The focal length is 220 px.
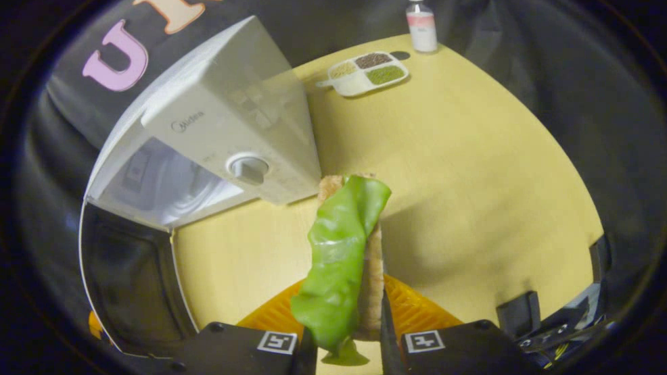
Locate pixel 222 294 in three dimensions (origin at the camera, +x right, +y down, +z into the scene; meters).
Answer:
(-0.208, 0.221, 0.313)

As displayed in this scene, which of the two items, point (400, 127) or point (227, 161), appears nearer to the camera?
point (227, 161)

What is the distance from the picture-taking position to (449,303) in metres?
0.195

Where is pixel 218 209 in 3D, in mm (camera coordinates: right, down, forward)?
(-214, 45, 360)

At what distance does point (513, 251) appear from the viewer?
0.615ft

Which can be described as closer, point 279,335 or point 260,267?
point 279,335

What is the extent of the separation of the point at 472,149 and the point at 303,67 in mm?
490

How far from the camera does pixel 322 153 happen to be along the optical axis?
352mm

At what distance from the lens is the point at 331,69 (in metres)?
0.439

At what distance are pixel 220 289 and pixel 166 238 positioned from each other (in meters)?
0.223

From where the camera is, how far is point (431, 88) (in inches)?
12.95

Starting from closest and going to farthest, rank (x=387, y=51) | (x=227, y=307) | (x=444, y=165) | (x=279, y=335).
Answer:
1. (x=279, y=335)
2. (x=444, y=165)
3. (x=227, y=307)
4. (x=387, y=51)

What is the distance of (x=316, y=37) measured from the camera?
1.431ft

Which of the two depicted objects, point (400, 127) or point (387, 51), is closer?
point (400, 127)

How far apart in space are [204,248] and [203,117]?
340mm

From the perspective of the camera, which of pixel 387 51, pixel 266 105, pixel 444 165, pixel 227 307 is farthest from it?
pixel 387 51

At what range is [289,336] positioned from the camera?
2.49 inches

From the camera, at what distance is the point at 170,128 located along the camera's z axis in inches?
5.67

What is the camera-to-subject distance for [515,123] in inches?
9.63

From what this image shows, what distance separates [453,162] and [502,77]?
0.654m

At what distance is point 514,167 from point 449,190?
114mm

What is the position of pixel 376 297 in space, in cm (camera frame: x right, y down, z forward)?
(2.2, 6.7, 10.1)

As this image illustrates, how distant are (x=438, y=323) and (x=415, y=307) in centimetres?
2.0
